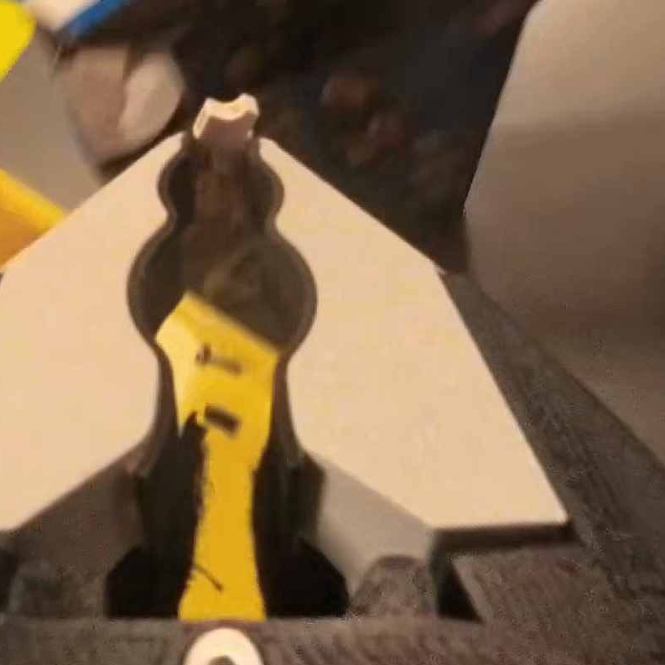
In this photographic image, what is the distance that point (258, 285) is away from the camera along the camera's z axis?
228 mm

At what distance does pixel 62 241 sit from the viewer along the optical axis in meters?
0.095

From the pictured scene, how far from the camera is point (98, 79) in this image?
16.6 centimetres

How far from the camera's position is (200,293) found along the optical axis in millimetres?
233

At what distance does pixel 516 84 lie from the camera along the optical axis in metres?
0.338

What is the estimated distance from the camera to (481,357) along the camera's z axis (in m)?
0.088

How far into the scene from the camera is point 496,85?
0.245m
